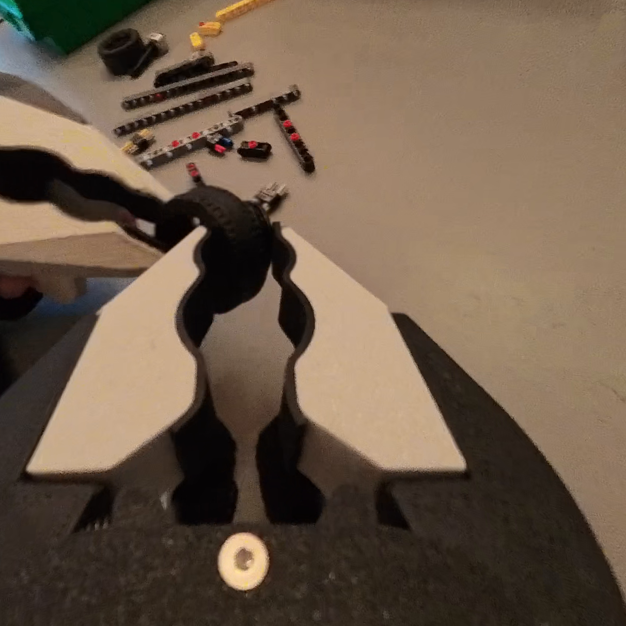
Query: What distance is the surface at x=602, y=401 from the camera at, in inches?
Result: 6.9
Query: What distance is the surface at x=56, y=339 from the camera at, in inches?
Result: 8.9
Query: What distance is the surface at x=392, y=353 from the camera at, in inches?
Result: 3.5
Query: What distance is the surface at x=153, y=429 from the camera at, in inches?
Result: 2.7
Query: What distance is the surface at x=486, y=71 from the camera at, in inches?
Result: 10.8
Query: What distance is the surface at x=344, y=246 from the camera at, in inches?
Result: 8.9
